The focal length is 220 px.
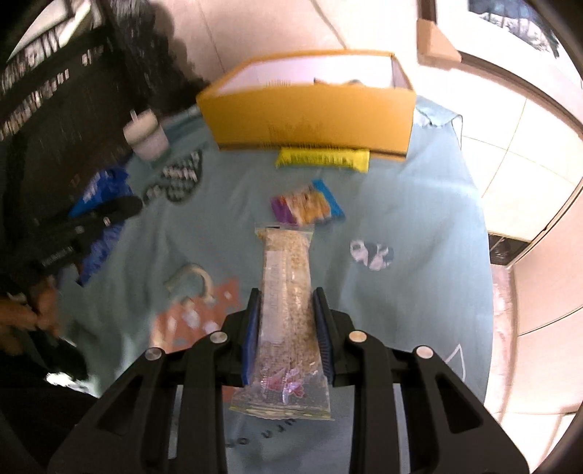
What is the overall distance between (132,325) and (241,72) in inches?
19.27

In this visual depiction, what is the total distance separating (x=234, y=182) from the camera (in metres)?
0.320

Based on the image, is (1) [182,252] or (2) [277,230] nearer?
(2) [277,230]

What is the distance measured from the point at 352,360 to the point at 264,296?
6.1 centimetres

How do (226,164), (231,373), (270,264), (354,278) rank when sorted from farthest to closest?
(226,164) → (354,278) → (270,264) → (231,373)

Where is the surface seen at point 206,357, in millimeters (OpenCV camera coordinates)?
(-29, 41, 66)

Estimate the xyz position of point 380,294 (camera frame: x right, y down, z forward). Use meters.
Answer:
(0.087, 0.053, 0.199)

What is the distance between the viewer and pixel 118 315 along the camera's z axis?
23.5 cm

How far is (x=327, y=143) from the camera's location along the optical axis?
1.075ft

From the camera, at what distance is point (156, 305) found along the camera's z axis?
0.238 metres

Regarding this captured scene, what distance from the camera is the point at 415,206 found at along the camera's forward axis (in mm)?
238

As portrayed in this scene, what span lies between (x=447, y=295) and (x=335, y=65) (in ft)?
1.559

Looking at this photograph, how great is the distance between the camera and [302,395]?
0.086m

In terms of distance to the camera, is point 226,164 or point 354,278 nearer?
point 354,278

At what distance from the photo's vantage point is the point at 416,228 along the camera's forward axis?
0.735 feet

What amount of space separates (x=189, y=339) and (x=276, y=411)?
0.167 meters

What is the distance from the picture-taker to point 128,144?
0.397 m

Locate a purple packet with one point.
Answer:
(306, 208)

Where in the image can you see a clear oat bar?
(288,303)

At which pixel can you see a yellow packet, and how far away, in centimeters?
[323, 158], 30.5 centimeters

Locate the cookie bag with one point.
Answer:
(110, 185)
